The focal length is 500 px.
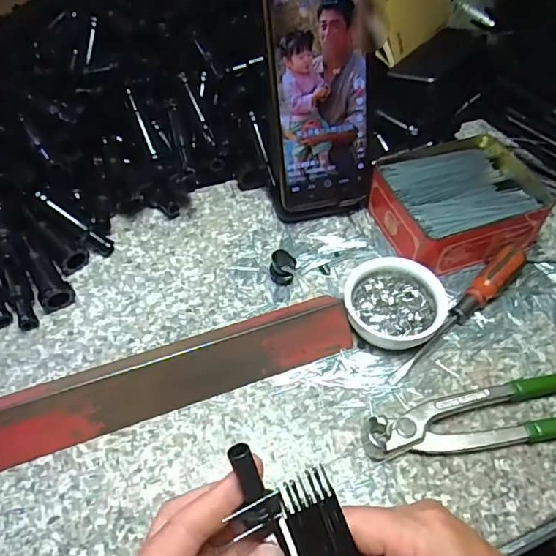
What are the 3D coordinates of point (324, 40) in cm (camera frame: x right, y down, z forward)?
(3.4, -17.4, 37.2)

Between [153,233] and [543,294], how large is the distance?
325 millimetres

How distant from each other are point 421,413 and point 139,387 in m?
0.181

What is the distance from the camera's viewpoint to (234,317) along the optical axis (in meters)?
0.380

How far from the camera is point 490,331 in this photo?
37.4 cm

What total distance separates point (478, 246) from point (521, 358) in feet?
0.301

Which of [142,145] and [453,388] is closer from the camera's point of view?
[453,388]

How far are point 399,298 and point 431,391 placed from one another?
75mm

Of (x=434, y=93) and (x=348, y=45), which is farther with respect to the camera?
(x=434, y=93)

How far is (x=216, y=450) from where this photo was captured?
0.315 metres

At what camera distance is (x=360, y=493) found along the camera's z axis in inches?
11.76

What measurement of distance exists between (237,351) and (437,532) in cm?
17.0

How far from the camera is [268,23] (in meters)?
0.359

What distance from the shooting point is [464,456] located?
31.4 centimetres

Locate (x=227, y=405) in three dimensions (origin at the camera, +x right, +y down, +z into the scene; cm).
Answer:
(-3.4, 8.5, 33.5)

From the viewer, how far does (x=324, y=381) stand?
0.346 meters

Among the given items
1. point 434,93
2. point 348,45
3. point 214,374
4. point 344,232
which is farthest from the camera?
point 434,93

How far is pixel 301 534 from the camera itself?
0.719 ft

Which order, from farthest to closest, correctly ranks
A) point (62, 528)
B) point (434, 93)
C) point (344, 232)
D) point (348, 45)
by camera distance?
point (434, 93) > point (344, 232) > point (348, 45) > point (62, 528)

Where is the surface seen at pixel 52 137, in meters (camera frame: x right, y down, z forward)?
(-0.184, -0.115, 0.421)

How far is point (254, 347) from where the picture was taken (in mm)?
342

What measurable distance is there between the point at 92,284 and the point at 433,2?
0.507 meters

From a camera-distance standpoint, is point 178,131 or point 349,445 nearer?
point 349,445
